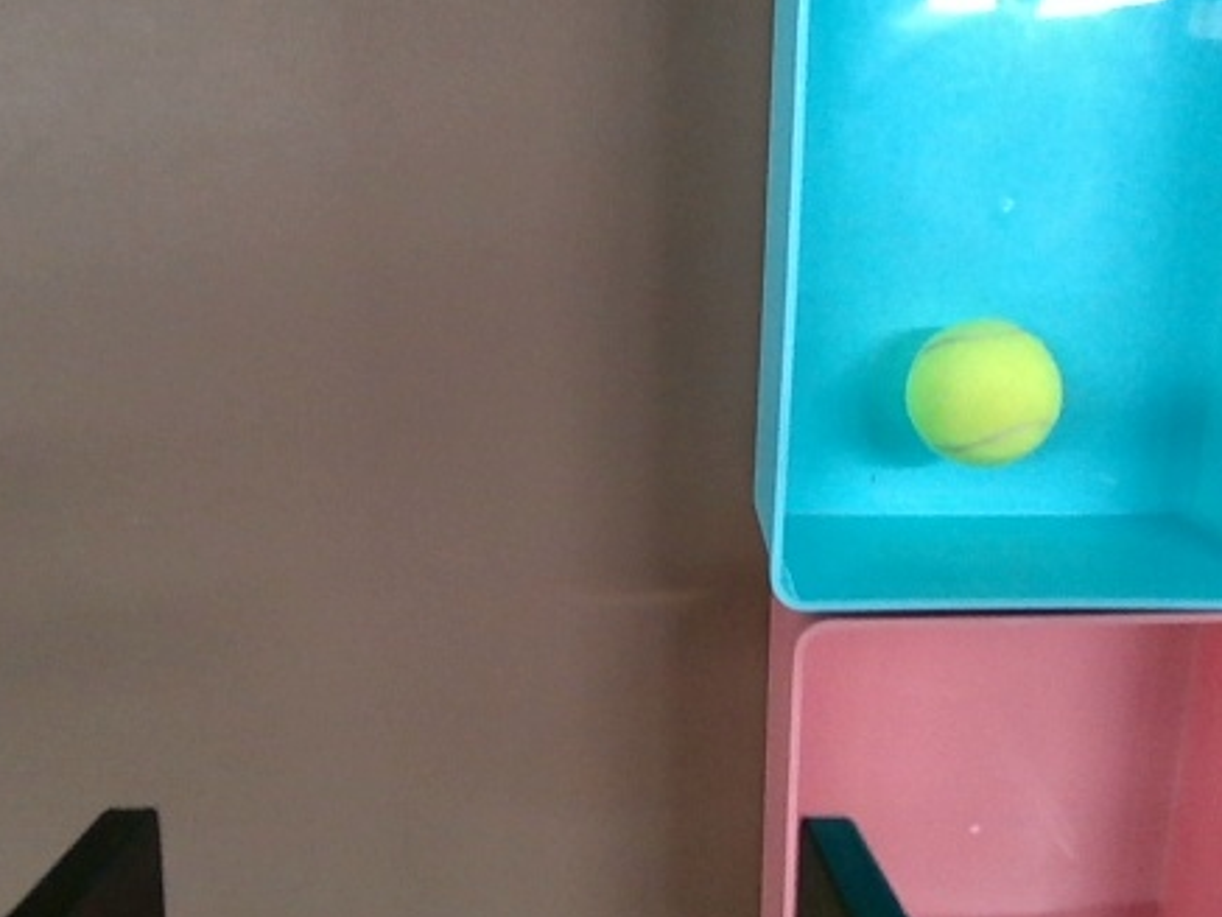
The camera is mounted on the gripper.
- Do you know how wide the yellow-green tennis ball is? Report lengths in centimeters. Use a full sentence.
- The width across the yellow-green tennis ball works out to 6.5 cm.
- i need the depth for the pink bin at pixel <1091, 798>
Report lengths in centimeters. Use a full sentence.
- From the viewpoint of this photo, the pink bin at pixel <1091, 798> is 57.5 cm away.
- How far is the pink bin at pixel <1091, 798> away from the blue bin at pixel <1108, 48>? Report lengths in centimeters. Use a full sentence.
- The distance from the pink bin at pixel <1091, 798> to the blue bin at pixel <1108, 48> is 38.1 cm.
